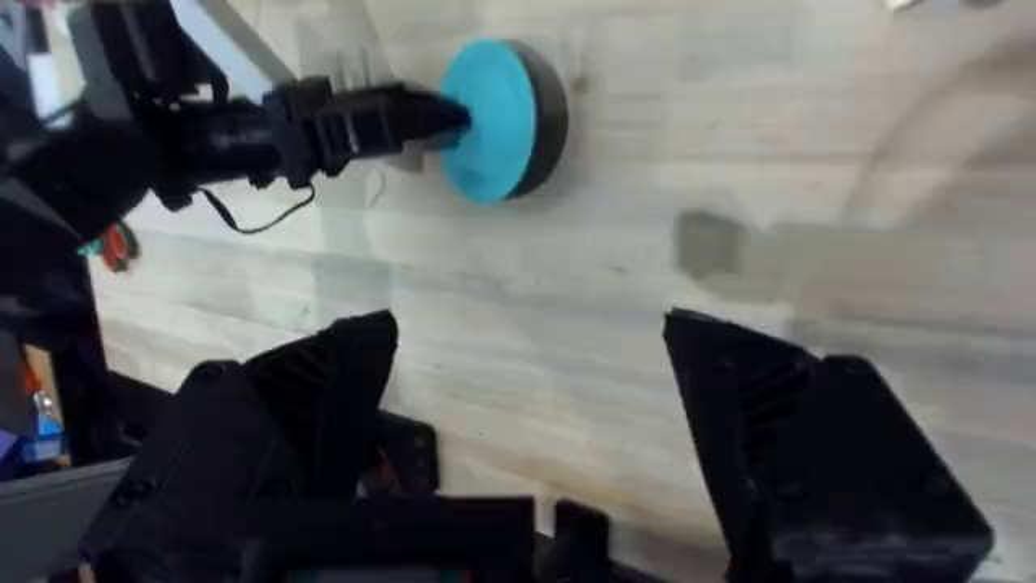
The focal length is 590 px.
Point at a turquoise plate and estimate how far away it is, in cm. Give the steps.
Position in the image: (484, 119)
Opposite edges: (492, 201), (512, 41)
Size in the image = √((512 − 492)² + (201 − 41)²) = 161 px
Actual size ≈ 10.9 cm
Distance from the camera = focal length × actual size / size in the image = 590 × 10.9 / 161 = 39.9 cm
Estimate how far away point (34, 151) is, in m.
0.335
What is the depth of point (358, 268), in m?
0.557
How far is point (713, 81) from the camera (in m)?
0.356
